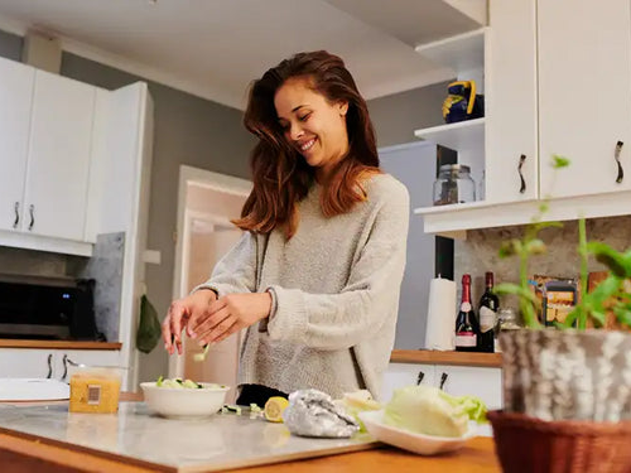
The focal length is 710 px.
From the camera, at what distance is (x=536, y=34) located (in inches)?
118

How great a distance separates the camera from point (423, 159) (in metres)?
3.73

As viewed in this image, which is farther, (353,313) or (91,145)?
(91,145)

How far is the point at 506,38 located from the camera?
3097 millimetres

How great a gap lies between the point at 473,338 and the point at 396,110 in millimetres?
2207

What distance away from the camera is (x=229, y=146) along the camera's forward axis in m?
5.27

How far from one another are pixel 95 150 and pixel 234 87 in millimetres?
1329

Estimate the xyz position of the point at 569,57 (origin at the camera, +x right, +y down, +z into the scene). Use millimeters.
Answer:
(1025, -723, 2892)

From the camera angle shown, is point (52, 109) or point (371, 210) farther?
point (52, 109)

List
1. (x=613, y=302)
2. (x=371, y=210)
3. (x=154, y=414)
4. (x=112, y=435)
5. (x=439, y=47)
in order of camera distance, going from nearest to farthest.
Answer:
(x=613, y=302), (x=112, y=435), (x=154, y=414), (x=371, y=210), (x=439, y=47)

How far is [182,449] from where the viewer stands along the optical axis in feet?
2.47

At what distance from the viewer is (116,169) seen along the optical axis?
4063 mm

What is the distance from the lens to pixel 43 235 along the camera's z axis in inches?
152

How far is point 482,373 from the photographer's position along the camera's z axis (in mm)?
2724

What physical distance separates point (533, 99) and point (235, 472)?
2.62 m

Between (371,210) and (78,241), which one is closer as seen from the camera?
(371,210)

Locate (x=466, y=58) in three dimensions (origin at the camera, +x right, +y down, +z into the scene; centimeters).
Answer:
(72, -85, 341)

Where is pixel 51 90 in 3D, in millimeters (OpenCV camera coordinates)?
(-1480, -820, 3932)

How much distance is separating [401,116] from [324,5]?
1.26 m

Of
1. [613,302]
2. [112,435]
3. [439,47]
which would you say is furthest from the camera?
[439,47]

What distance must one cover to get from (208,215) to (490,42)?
3.77 meters

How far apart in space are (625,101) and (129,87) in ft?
8.64

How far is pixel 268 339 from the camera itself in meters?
1.47
